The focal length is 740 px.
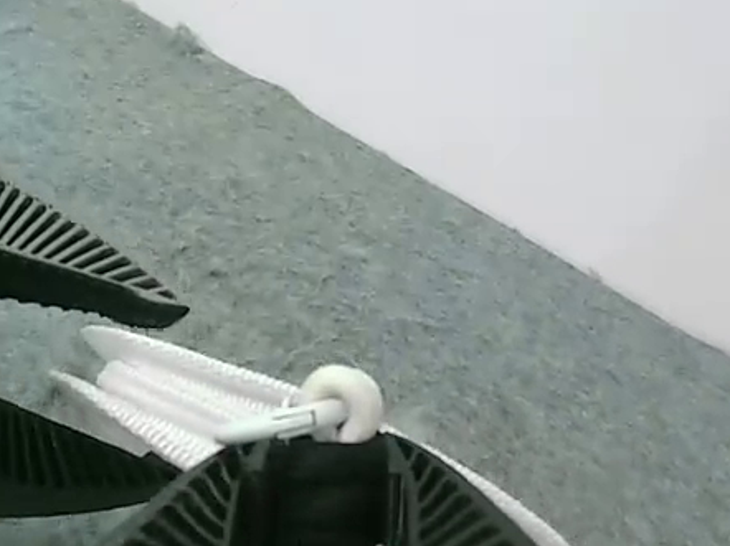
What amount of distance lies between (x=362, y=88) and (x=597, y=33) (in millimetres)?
192

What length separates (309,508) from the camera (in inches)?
4.61

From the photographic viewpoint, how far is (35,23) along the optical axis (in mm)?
611

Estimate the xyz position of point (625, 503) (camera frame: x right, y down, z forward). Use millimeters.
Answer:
(143, 127, 404)

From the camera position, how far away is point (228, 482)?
112 millimetres

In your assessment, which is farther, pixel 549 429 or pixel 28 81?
pixel 28 81

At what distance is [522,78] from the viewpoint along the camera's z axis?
0.54 metres

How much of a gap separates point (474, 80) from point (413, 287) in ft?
0.57

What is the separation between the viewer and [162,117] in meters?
0.56

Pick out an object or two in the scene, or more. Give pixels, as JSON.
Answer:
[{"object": "pouch", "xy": [156, 391]}]

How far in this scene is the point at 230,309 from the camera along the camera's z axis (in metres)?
0.43

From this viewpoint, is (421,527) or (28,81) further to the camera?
(28,81)

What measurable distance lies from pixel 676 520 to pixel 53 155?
1.441 feet

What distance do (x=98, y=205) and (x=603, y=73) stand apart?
34.2cm

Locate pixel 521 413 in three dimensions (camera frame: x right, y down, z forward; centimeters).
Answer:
(9.2, 8.3, 43.4)

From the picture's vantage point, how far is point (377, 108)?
61.2 cm

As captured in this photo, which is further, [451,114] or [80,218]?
[451,114]

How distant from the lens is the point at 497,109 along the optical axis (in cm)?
55.8
